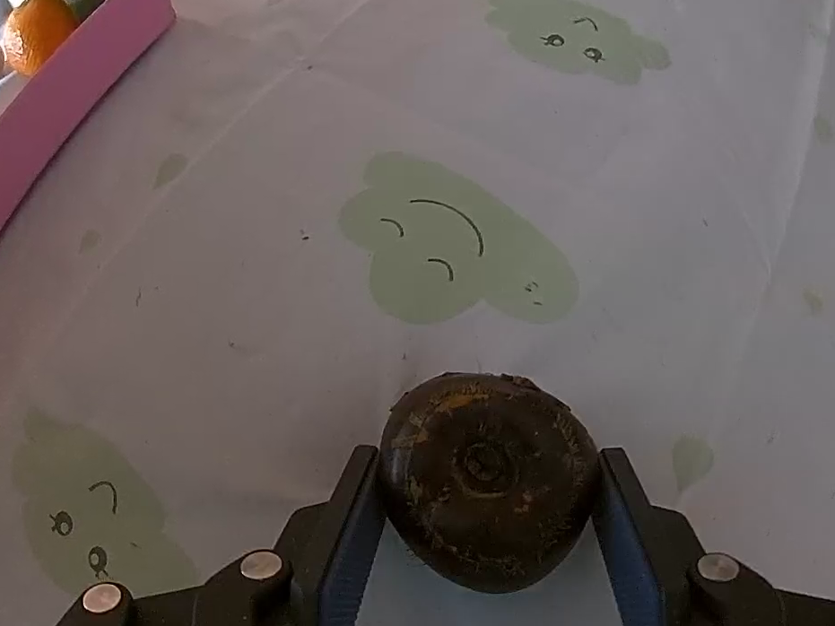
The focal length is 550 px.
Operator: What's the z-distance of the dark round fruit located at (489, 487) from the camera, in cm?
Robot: 10.1
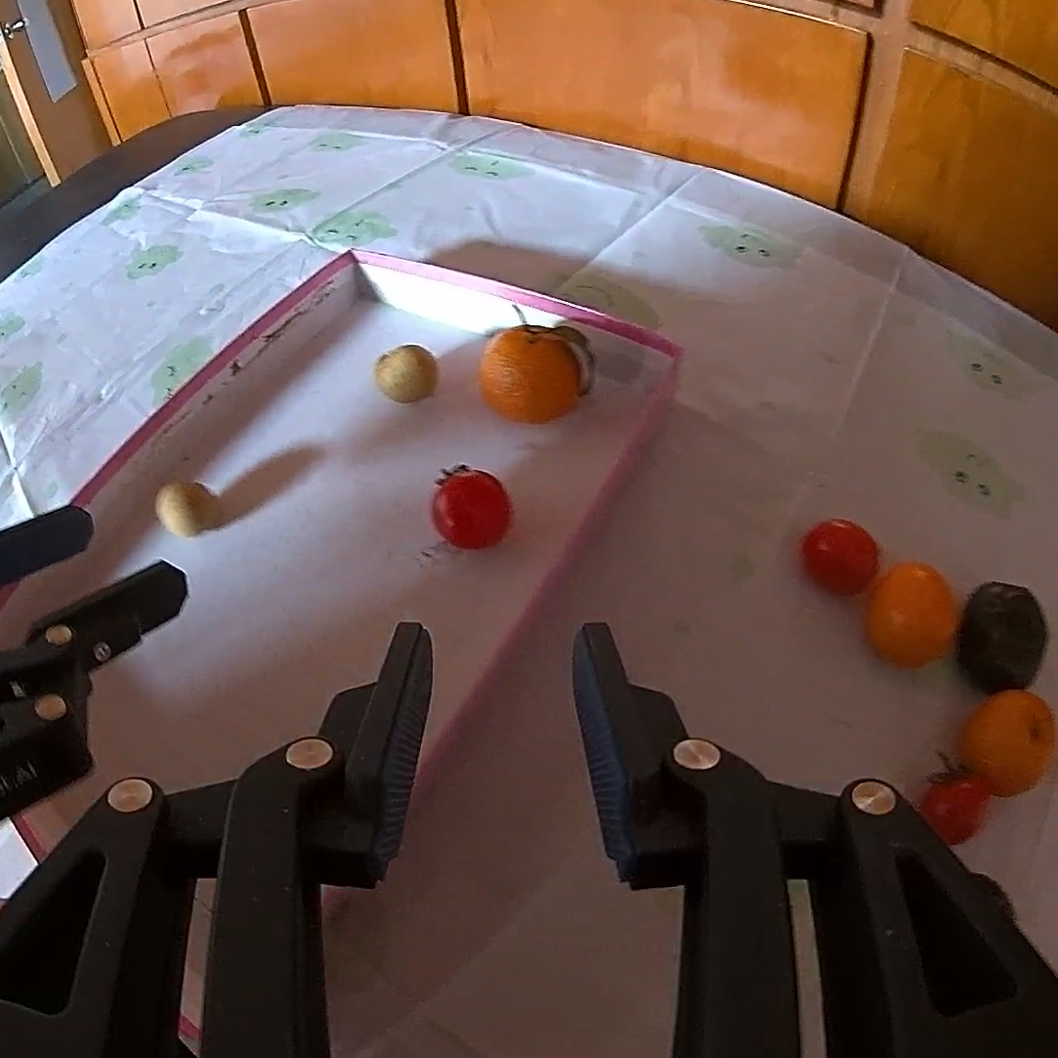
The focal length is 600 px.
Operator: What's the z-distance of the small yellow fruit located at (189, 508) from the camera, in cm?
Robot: 22.4
